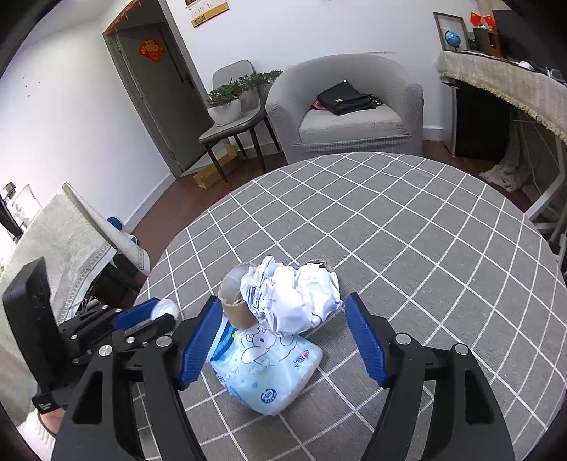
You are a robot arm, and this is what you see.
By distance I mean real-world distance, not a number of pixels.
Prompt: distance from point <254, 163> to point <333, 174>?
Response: 154.1cm

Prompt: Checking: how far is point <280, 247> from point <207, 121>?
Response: 292.6cm

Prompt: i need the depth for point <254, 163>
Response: 169.3cm

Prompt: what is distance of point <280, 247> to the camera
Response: 21.7cm

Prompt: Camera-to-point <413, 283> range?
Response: 14.5cm

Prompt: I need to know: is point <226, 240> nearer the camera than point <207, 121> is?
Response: yes

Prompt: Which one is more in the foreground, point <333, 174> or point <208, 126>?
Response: point <333, 174>

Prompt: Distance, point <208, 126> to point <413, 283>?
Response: 301.1cm

